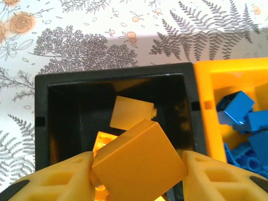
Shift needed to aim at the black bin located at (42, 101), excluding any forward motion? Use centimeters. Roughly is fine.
left: 7 / up: 2
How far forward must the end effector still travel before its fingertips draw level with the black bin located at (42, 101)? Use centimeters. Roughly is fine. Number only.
3
